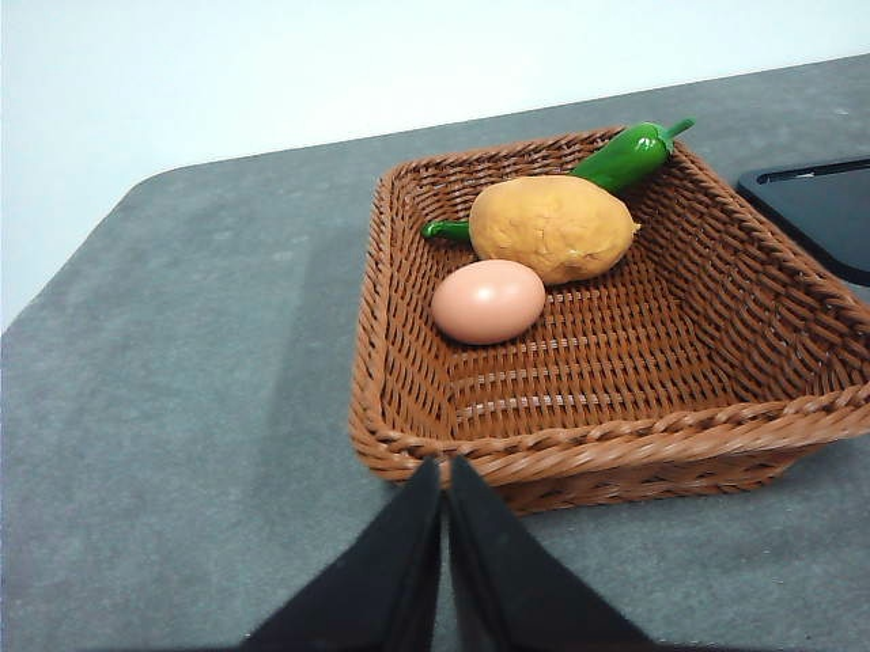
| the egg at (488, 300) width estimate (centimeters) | 4.3 |
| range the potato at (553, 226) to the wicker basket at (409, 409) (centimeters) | 13.9 |
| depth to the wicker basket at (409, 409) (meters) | 0.256 |
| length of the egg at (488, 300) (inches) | 2.4 |
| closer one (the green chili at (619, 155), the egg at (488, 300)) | egg |
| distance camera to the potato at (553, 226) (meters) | 0.333 |
